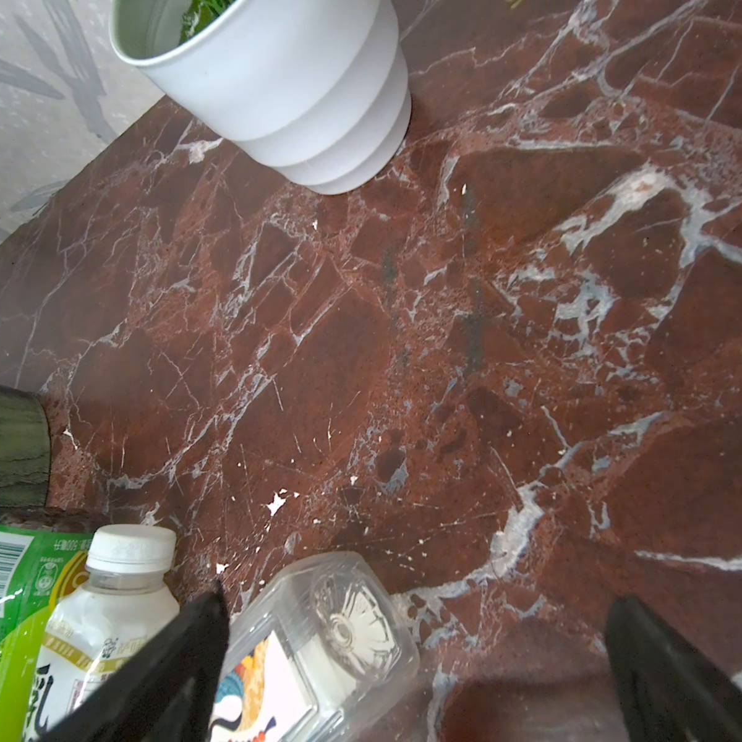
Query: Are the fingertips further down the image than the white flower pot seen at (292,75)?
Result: yes
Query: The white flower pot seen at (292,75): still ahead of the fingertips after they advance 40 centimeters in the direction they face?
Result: no
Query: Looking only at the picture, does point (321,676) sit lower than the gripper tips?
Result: yes
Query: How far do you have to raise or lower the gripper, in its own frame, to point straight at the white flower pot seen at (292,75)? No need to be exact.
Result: 5 inches up
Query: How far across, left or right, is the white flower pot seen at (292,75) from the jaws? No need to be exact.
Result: 2 inches left
